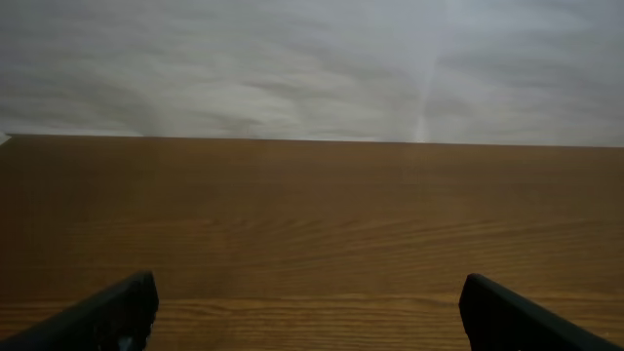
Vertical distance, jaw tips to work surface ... 17.9 cm
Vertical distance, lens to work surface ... 25.8 cm
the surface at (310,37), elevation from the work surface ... 19.6 cm
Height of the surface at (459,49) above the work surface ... 18.5 cm
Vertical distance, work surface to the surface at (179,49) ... 16.9 cm
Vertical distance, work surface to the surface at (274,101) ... 8.0 cm
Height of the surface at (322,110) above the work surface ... 6.3 cm
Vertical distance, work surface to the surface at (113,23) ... 20.9 cm
